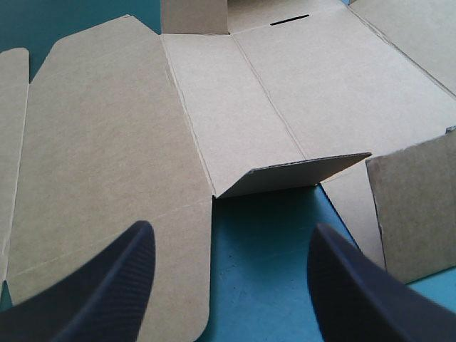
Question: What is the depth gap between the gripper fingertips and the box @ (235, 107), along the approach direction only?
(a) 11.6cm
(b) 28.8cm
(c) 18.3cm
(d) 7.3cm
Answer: (b)

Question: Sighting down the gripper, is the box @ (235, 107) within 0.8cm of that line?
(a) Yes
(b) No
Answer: (b)

